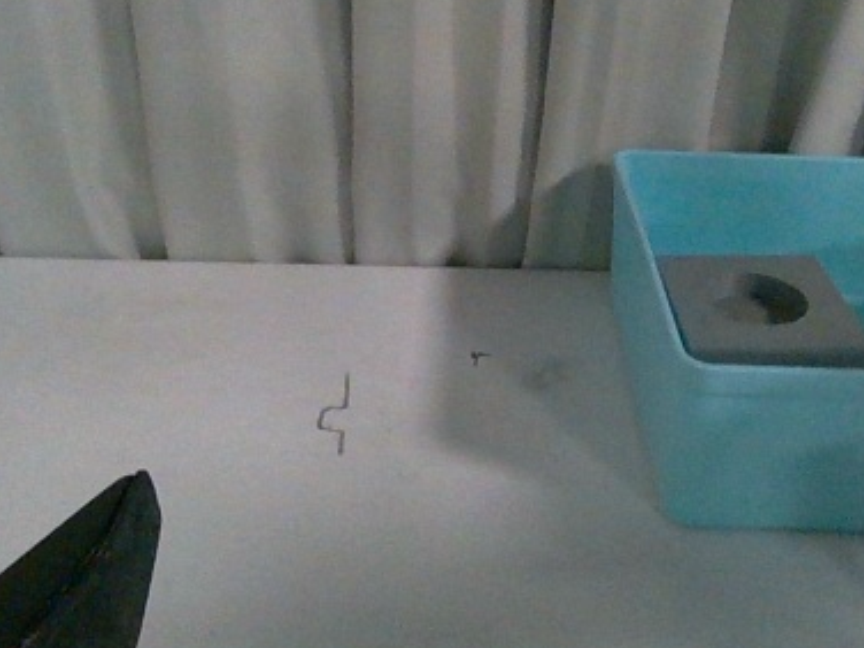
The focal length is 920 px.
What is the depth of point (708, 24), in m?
0.545
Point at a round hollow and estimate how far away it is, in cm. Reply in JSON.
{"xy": [759, 299], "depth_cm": 49.3}
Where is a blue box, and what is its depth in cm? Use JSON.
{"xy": [810, 449], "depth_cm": 40.6}
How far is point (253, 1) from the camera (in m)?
0.540
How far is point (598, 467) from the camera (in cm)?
48.2
